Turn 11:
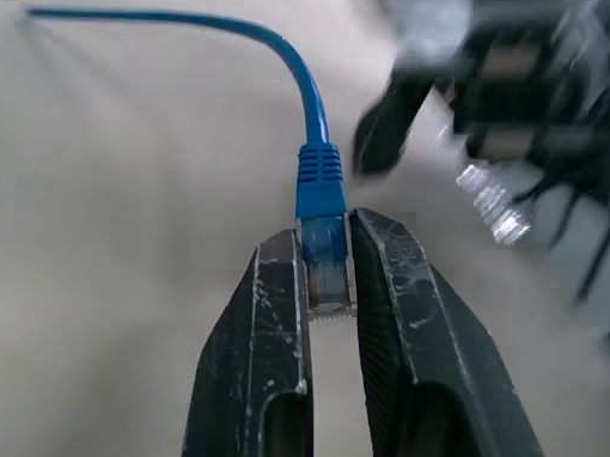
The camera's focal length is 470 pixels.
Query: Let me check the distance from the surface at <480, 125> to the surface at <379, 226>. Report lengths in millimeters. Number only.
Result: 122
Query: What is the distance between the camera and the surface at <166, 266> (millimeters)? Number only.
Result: 155
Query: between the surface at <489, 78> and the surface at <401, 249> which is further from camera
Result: surface at <489, 78>
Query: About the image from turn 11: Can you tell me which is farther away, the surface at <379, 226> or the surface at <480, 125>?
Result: surface at <480, 125>
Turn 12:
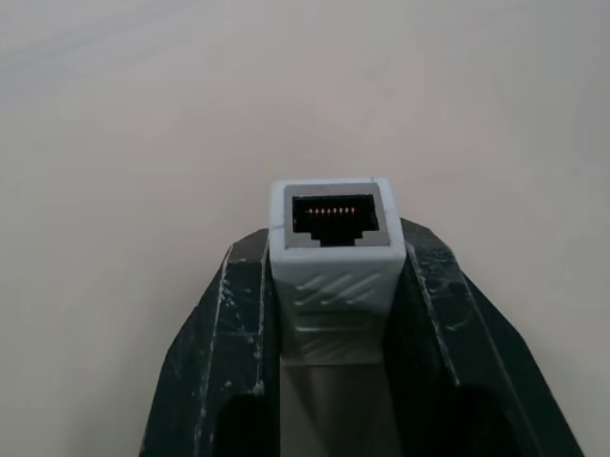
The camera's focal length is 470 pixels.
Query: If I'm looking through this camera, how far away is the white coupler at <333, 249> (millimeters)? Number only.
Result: 73
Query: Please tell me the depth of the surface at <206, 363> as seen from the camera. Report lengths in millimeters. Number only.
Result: 60
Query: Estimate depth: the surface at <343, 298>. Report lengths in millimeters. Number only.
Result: 77
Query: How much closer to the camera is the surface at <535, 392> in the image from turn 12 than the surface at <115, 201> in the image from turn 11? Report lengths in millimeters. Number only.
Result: 107
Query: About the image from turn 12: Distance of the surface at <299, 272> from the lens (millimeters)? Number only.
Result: 73
